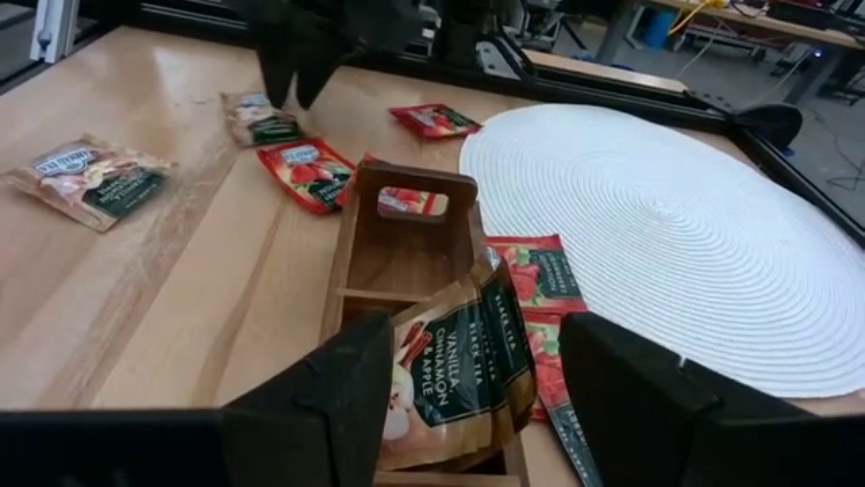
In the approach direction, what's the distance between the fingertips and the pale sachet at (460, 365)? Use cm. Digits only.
3.5
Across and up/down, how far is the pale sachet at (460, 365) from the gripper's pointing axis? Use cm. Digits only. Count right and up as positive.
(-0.2, -3.9)
